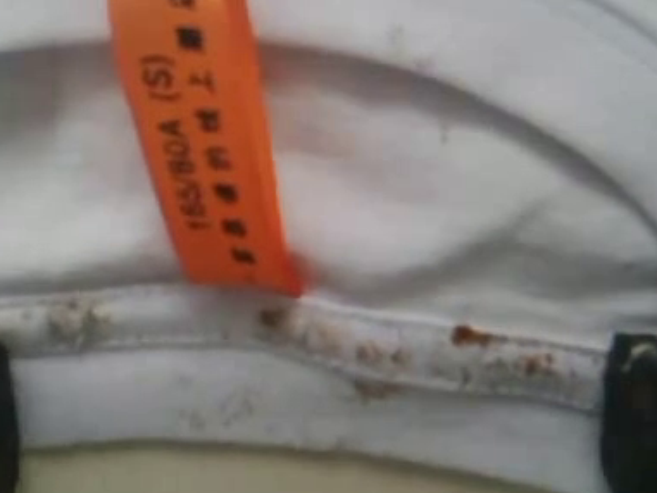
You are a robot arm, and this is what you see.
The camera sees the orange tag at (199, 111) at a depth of 95 mm.
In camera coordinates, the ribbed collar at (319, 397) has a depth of 125 mm.
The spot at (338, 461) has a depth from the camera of 131 mm.
